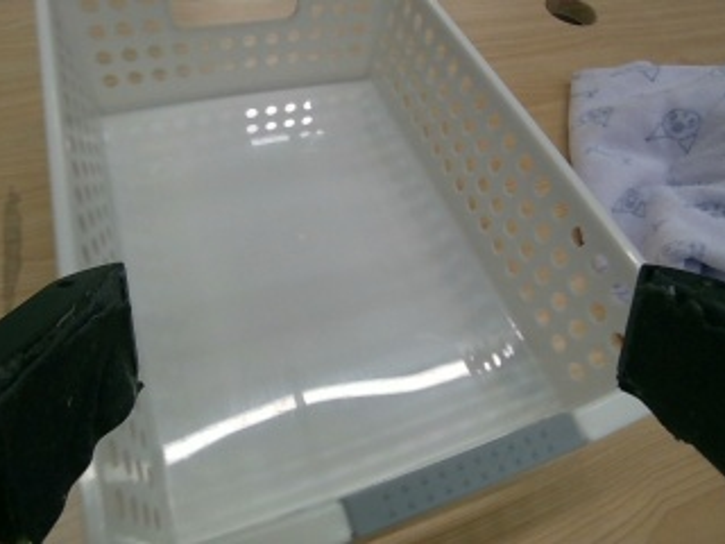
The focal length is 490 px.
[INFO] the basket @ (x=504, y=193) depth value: 260 millimeters.
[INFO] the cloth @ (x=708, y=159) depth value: 313 millimeters.
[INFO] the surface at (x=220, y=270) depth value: 258 millimeters.
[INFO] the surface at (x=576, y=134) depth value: 353 millimeters.
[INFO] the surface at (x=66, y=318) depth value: 66 millimeters.
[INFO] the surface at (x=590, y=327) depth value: 229 millimeters.
